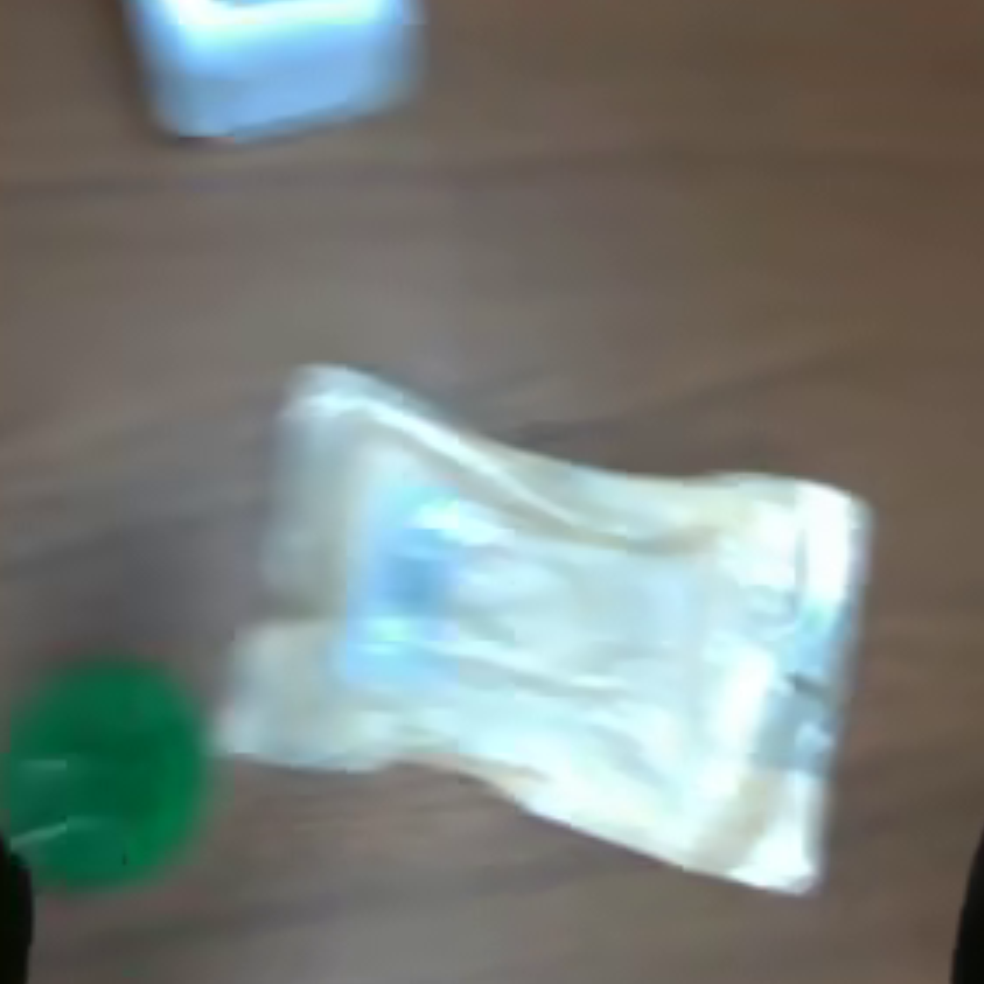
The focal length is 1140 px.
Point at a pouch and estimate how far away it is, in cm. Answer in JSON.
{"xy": [544, 628], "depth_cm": 44.7}
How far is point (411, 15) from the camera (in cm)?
48.2
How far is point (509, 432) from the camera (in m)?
0.464
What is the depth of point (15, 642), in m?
0.412
